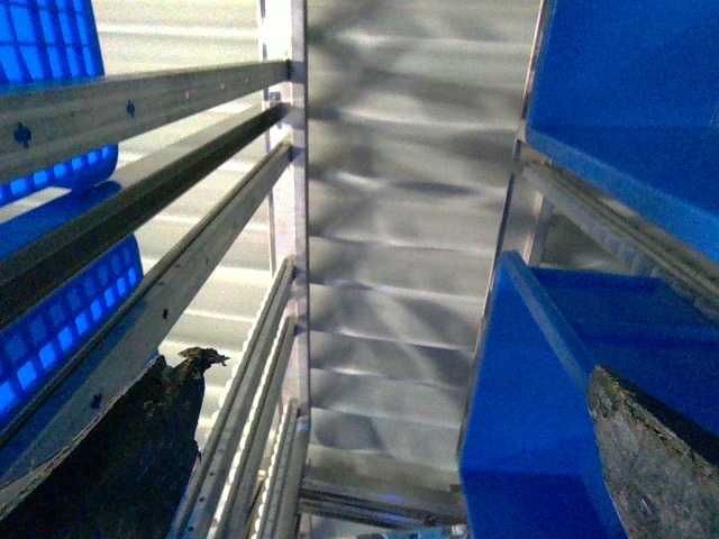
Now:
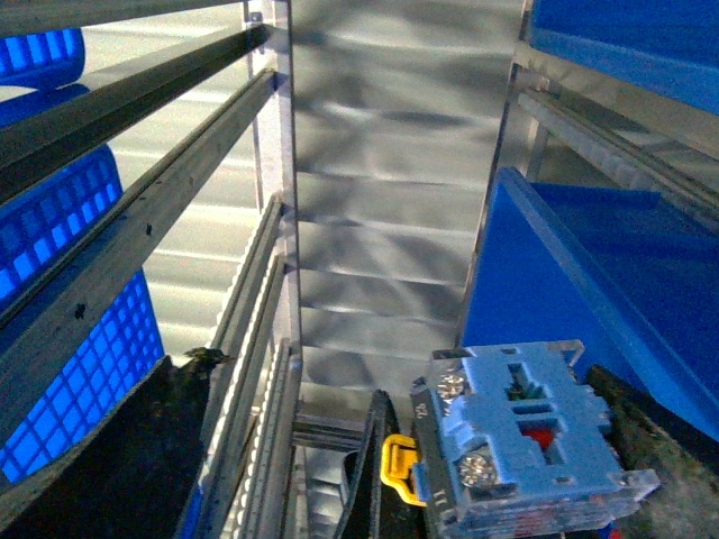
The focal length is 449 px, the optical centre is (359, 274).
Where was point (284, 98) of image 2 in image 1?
[299, 169]
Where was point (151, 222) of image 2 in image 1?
[167, 306]
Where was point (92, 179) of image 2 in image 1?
[116, 266]
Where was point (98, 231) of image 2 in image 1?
[118, 319]
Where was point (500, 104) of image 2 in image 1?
[506, 176]
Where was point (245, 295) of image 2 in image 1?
[255, 361]
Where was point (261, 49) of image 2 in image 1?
[278, 125]
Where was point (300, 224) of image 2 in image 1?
[311, 286]
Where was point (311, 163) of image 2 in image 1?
[324, 228]
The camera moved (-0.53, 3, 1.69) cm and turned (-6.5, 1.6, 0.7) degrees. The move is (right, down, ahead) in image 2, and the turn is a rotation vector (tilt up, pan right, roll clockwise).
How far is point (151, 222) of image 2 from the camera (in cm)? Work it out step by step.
Same point in image 1: (167, 306)
Lens distortion: small
Corrected for the turn = (167, 306) rotated by (6.5, -1.6, -0.7) degrees = (152, 258)
Parallax in y = 258 - 222 = 36 px
Pixels from centre = 258 - 274 = -16 px
Depth = (focal length * move down - pixels from centre * move ahead) / parallax = (449 * 3 - (-16) * 1.69) / 36 = (1347 - (-27.04)) / 36 = 1374.04 / 36 = 38.2 cm
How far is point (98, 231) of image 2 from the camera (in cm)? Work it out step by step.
Same point in image 1: (118, 319)
Lens distortion: small
Corrected for the turn = (118, 319) rotated by (6.5, -1.6, -0.7) degrees = (103, 271)
Parallax in y = 271 - 231 = 40 px
Pixels from centre = 271 - 274 = -3 px
Depth = (focal length * move down - pixels from centre * move ahead) / parallax = (449 * 3 - (-3) * 1.69) / 40 = (1347 - (-5.07)) / 40 = 1352.07 / 40 = 33.8 cm
